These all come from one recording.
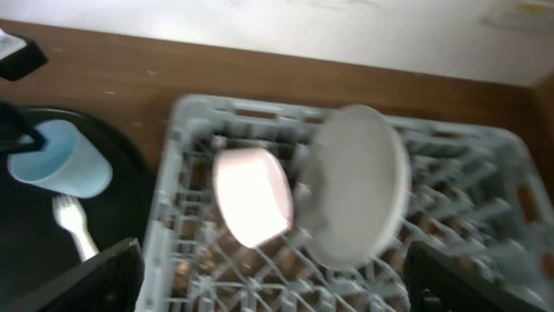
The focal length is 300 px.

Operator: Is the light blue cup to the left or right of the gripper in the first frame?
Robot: left
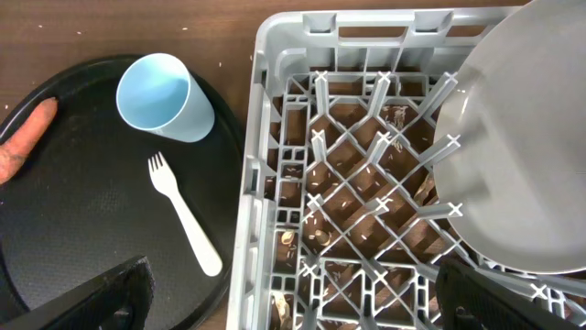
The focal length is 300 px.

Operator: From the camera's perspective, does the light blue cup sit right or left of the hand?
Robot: left
